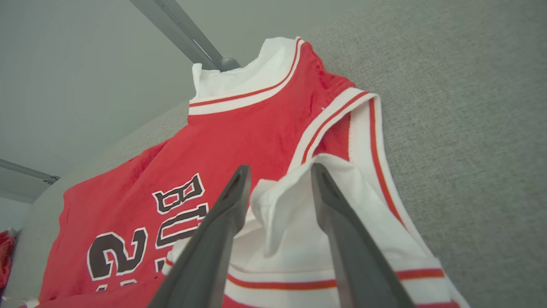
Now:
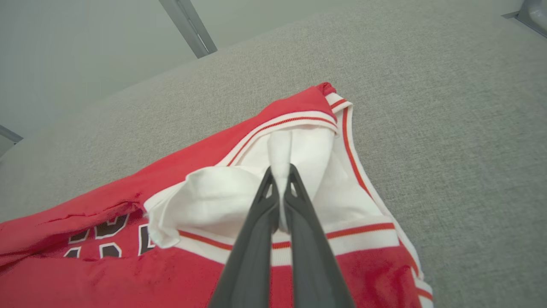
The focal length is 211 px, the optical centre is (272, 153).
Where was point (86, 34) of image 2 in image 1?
[75, 67]
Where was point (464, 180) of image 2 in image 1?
out of view
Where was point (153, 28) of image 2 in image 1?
[146, 48]
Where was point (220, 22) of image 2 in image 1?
[221, 27]
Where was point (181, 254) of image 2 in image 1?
out of view
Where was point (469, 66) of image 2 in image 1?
out of view
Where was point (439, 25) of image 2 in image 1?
out of view
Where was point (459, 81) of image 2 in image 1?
out of view
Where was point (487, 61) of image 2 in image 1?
out of view
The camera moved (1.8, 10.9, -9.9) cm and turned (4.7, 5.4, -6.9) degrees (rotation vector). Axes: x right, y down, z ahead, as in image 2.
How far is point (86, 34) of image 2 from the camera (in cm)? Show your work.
In image 1: (75, 67)
Lens distortion: too large to triangulate
Depth by eye ≈ 59.9 cm
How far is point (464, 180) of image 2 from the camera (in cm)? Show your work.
In image 1: out of view, so can't triangulate
Depth by eye ≈ 13.3 cm
